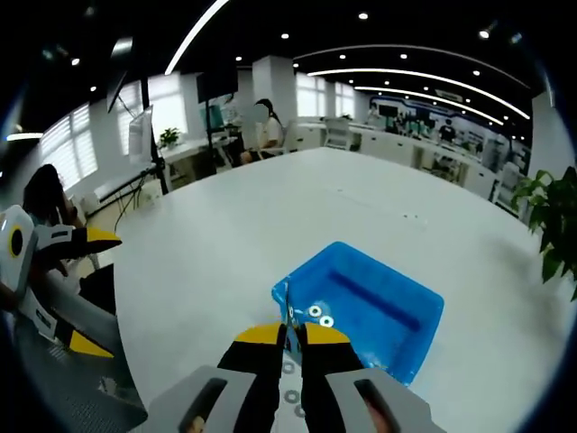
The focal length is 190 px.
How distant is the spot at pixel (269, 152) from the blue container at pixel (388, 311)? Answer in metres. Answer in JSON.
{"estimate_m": 2.138}
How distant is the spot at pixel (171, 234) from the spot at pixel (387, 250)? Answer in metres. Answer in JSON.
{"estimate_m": 0.447}
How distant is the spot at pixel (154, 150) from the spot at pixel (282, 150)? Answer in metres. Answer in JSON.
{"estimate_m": 1.694}
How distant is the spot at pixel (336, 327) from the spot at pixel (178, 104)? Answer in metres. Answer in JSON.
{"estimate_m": 4.542}
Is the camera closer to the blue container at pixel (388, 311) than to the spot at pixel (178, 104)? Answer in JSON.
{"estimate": true}
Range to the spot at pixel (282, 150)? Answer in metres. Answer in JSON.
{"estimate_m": 2.129}
